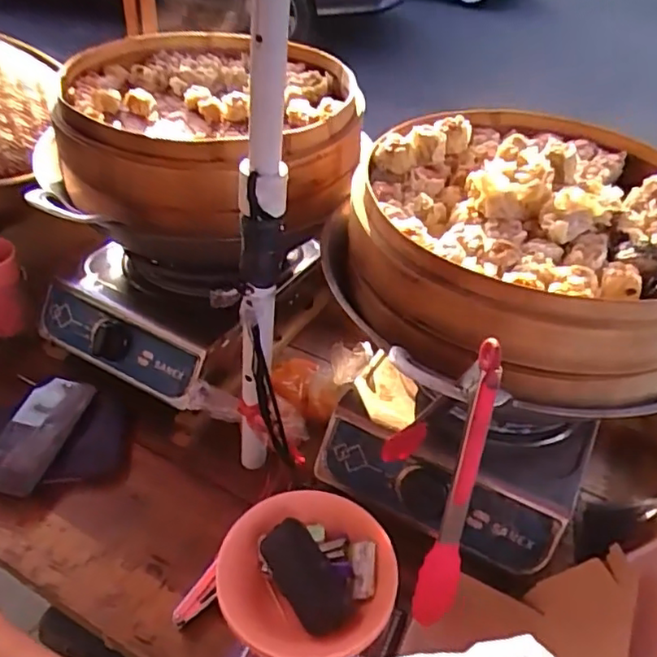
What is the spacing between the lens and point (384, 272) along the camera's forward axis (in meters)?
0.582

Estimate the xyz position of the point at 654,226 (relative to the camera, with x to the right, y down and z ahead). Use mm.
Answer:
(332, -104, 628)

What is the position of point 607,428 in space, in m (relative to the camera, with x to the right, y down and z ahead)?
(0.378, 0.136, 0.835)

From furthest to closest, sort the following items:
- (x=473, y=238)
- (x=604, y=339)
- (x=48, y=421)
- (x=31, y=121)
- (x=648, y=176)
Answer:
(x=31, y=121) → (x=48, y=421) → (x=648, y=176) → (x=473, y=238) → (x=604, y=339)

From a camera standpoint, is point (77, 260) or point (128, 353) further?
point (77, 260)

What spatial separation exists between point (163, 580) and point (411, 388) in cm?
35.0

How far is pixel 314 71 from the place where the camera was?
88.2 centimetres

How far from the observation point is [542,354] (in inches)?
20.58

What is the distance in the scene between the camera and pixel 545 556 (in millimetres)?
618

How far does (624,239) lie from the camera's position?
23.99 inches

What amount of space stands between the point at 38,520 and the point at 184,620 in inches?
8.51

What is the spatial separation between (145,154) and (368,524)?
454 millimetres

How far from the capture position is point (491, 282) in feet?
1.684

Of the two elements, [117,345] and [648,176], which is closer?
[648,176]

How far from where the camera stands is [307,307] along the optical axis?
1005mm

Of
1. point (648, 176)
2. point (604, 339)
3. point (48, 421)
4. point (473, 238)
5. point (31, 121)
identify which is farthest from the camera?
point (31, 121)

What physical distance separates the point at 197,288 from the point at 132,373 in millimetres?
143

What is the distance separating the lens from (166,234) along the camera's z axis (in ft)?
2.340

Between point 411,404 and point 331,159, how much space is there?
11.89 inches

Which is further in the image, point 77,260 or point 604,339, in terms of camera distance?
point 77,260

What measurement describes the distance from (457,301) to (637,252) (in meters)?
0.192

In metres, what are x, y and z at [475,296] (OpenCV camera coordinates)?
(0.124, -0.027, 0.521)

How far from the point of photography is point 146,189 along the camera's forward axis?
2.231ft
